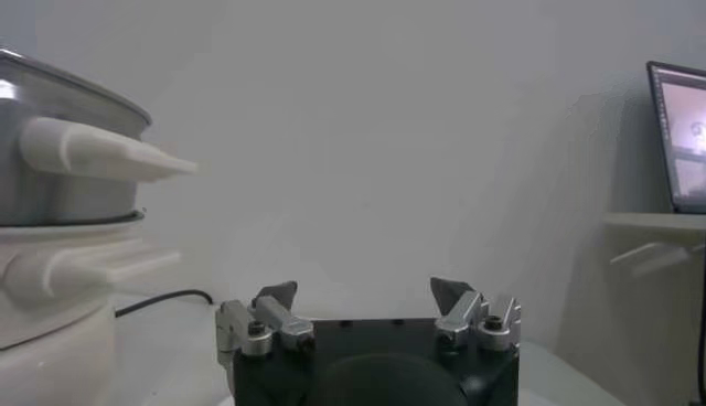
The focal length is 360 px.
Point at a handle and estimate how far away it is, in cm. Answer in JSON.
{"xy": [64, 147], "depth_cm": 15.8}
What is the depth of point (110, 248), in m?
0.197
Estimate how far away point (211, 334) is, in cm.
43.9
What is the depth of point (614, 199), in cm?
59.3
